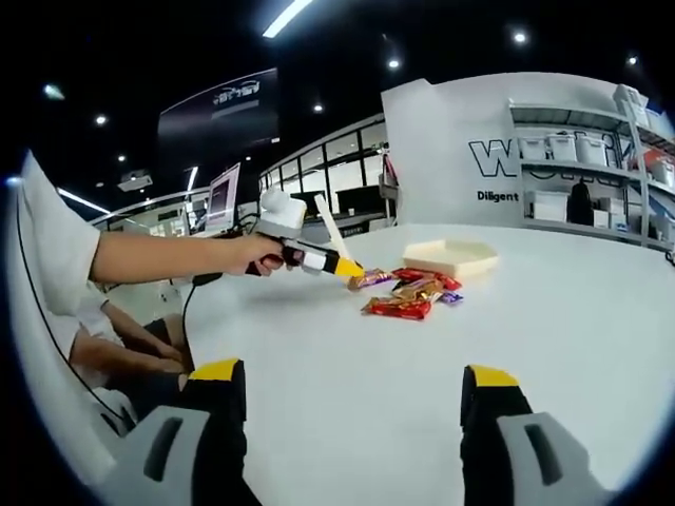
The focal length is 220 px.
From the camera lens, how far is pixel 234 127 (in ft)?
2.115

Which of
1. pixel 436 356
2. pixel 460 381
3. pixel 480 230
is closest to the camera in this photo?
pixel 460 381

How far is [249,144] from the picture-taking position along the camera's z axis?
2.221 ft

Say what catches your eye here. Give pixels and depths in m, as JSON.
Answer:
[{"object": "snacks", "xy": [406, 293], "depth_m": 0.306}]

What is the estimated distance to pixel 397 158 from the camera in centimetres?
267.9

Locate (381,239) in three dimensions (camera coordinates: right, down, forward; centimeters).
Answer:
(11.6, -9.6, 82.1)

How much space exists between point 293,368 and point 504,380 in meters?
0.181

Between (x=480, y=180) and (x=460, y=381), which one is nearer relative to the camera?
(x=460, y=381)

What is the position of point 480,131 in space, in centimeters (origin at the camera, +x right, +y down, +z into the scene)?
(155.3, -160.6, 195.9)

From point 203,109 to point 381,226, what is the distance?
231.5cm

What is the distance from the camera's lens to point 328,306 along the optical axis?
329 mm

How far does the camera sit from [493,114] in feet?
5.780

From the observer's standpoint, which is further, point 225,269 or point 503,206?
point 503,206

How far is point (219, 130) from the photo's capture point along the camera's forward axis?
63.8 centimetres

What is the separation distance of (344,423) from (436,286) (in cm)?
24.5

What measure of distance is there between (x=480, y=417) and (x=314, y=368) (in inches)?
6.43

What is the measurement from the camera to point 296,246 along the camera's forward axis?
1.048 ft

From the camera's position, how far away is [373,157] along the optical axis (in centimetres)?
346.3
